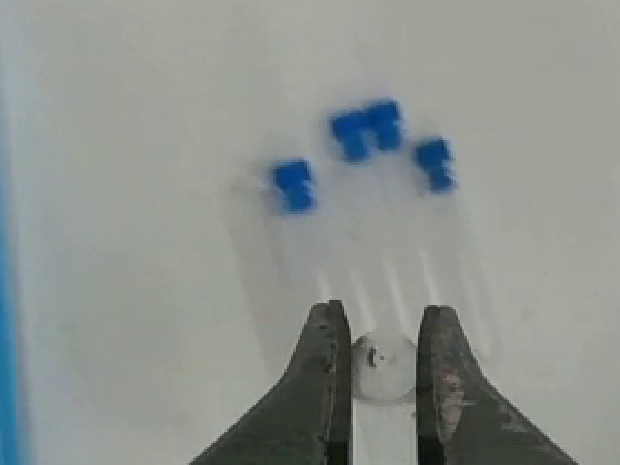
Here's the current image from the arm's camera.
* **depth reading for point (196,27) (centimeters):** 29.8
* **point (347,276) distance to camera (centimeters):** 30.1
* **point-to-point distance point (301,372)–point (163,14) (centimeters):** 20.9
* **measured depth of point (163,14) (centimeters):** 29.5
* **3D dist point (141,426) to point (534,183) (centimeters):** 17.5
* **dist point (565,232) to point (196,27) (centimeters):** 16.2
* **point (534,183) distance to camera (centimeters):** 33.9
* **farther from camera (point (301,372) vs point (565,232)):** point (565,232)
